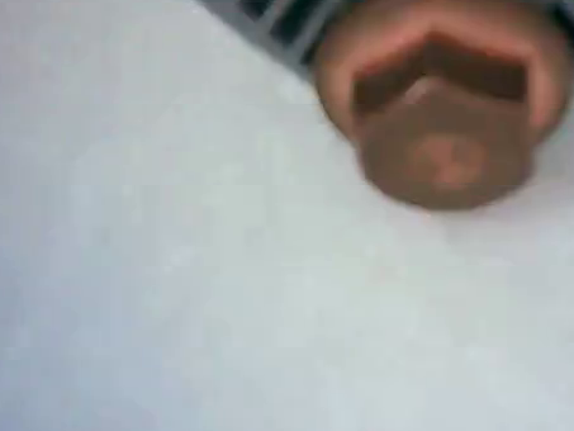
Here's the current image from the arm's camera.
From where this photo was taken, how far away is the point at (69, 142) in centimetres?
around 13.9 cm
From where this photo was taken, how far away is the point at (385, 79) in centimetres?
around 6.8 cm
From where this photo was taken, how far away is the point at (199, 222) in centimetres?
around 15.1 cm
From where this photo was taken, how far away is the point at (147, 15) in centimetres?
around 12.7 cm
From where this photo was taken, how far away is the point at (209, 247) in centimetres?
around 15.5 cm
From where this photo was taken, how far away is the point at (363, 60) in centimetres?
around 6.9 cm
What's the z-distance of the point at (129, 292) from the camera in centimetres?
around 15.9 cm
